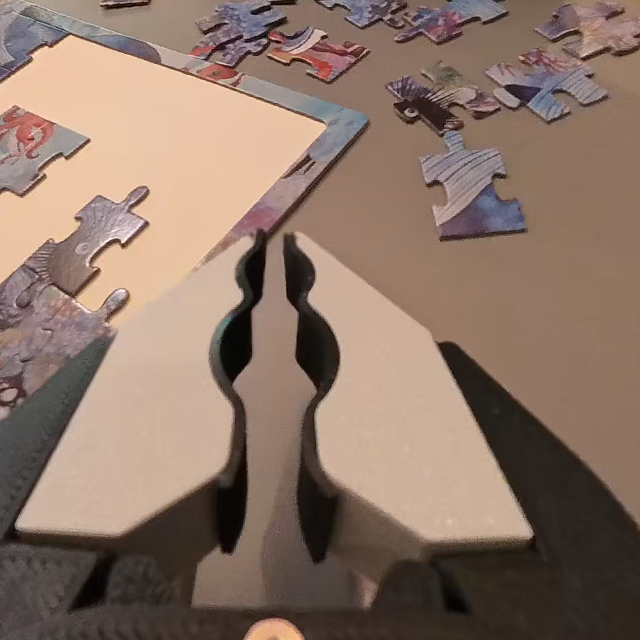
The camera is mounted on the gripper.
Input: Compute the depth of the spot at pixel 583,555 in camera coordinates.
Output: 67 millimetres
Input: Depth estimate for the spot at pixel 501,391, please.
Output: 88 millimetres
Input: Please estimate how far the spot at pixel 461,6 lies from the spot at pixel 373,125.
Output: 106 millimetres
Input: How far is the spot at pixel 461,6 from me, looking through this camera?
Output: 298 millimetres
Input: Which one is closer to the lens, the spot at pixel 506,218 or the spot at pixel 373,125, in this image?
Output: the spot at pixel 506,218
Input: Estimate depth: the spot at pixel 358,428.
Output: 80 millimetres
